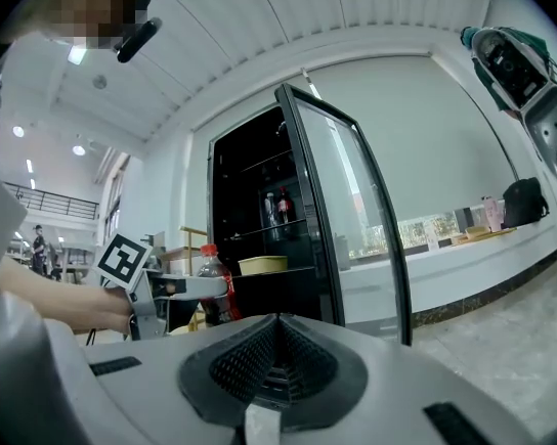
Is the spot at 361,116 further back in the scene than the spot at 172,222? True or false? False
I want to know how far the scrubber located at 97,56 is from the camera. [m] Not found
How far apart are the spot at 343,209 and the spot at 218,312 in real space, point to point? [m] 0.384
